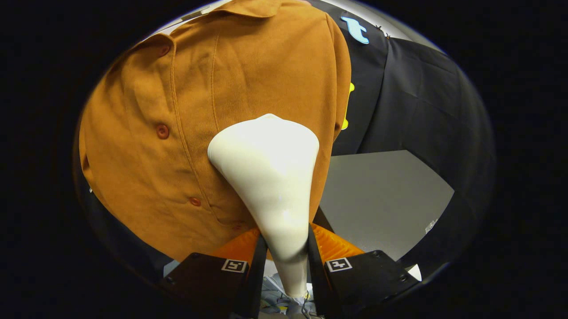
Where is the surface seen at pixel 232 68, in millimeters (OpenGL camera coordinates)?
(-46, 95, -89)

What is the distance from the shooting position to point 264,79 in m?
0.104

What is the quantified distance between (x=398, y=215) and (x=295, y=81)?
322 millimetres

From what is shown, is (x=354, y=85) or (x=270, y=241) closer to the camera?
(x=270, y=241)

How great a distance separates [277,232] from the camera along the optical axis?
0.105m

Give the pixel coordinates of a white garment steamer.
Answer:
(270,177)

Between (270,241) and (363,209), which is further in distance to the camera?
(363,209)

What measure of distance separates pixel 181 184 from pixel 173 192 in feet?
0.057

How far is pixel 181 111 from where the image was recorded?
92mm

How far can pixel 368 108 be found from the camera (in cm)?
76.9

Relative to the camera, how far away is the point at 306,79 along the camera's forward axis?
0.382 feet

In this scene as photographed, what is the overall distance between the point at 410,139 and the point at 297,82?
3.266ft

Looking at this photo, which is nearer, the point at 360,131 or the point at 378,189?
the point at 378,189

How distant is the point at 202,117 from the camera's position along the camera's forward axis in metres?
0.101

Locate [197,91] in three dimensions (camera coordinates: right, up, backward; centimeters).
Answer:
(-7.6, 7.2, -9.0)

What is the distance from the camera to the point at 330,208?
23.0cm

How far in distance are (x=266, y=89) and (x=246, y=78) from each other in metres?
0.021

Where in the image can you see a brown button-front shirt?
[208, 110]

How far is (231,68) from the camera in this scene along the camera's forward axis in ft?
0.293
